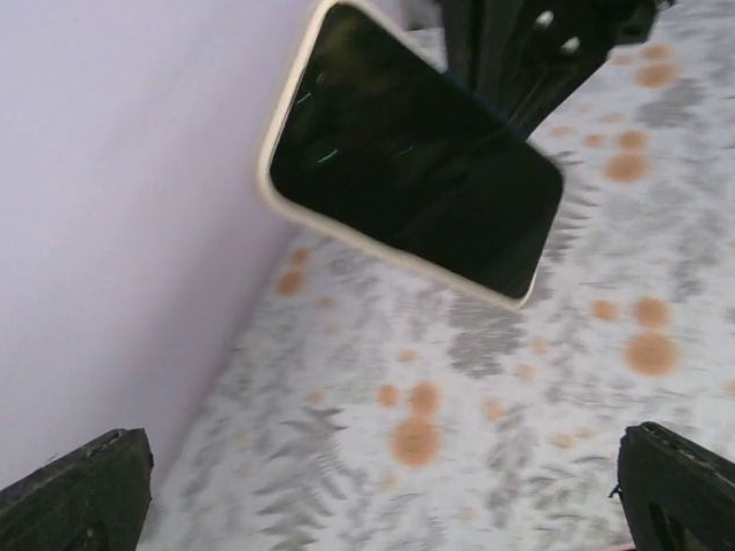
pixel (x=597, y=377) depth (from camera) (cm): 42.9
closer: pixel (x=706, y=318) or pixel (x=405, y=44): pixel (x=405, y=44)
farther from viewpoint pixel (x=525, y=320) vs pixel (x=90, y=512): pixel (x=525, y=320)
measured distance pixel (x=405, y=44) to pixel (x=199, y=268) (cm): 44.6
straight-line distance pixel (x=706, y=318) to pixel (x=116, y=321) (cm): 54.1
